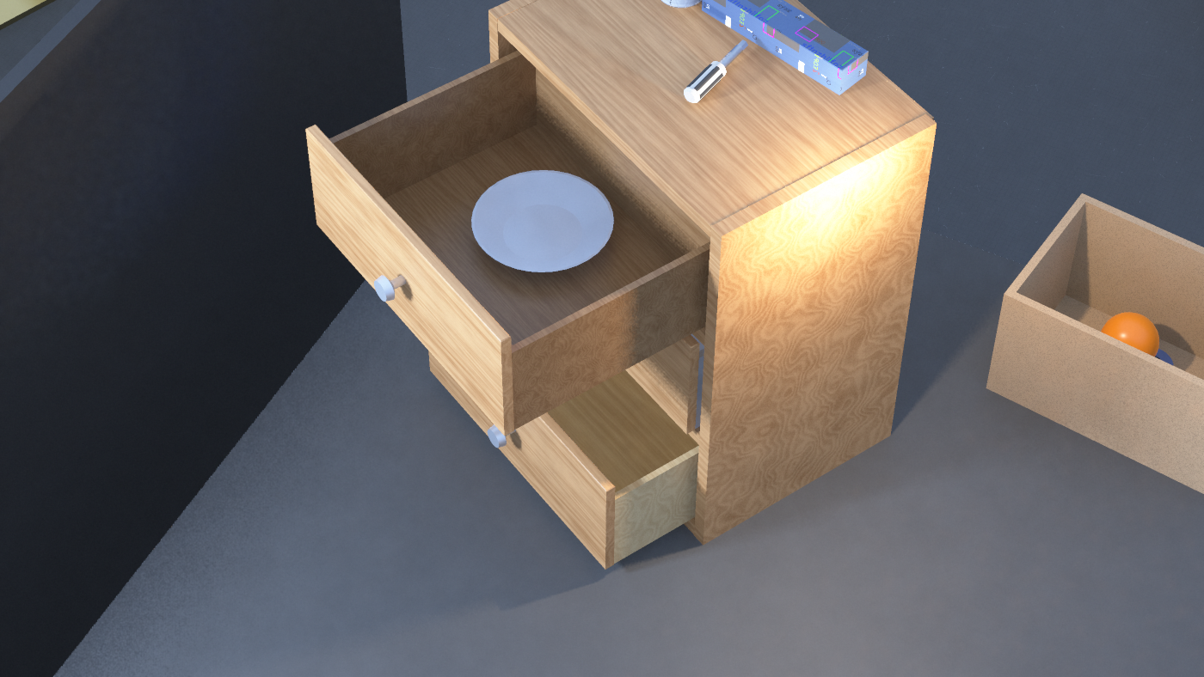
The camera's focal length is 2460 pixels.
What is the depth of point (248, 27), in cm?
298.9
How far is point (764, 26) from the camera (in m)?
2.60
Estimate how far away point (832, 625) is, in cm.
275.3
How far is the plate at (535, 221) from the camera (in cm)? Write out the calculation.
Actual size ≈ 15.3 cm
Edges: (471, 221), (613, 221)
Size in pixels = 613 - 471 = 142 px
Depth = focal length · actual size / size in pixels = 2460 · 15.3 / 142 = 265.1 cm
